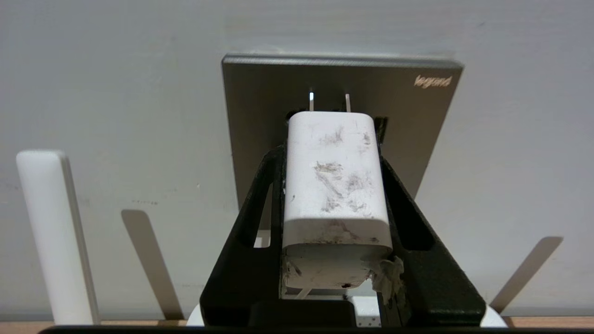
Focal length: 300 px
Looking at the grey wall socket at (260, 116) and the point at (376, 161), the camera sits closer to the point at (376, 161).
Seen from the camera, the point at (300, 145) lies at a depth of 101mm.
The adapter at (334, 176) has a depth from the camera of 93mm.
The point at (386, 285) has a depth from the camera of 85mm.
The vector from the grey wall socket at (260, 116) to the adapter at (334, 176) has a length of 47mm.
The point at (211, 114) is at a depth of 133mm.
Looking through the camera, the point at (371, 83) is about 115mm away.
